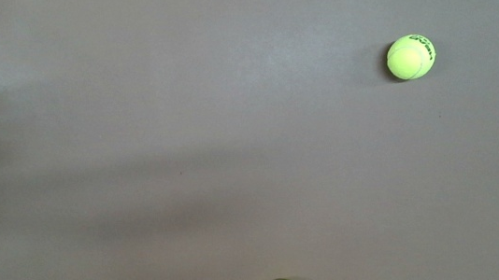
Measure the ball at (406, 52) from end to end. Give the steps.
Actual span ~ 6.5 cm
Edge pixels: (395, 41), (426, 72)
Apparent span = sqrt((426 - 395)**2 + (72 - 41)**2) = 44 px
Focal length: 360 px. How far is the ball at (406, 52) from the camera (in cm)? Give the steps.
Depth = focal length * actual span / apparent span = 360 * 6.5 / 44 = 53.2 cm
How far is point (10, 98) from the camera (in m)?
0.62
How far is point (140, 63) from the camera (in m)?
0.60
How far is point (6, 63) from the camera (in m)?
0.61
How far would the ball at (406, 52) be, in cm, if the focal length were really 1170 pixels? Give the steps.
Depth = focal length * actual span / apparent span = 1170 * 6.5 / 44 = 172.8 cm
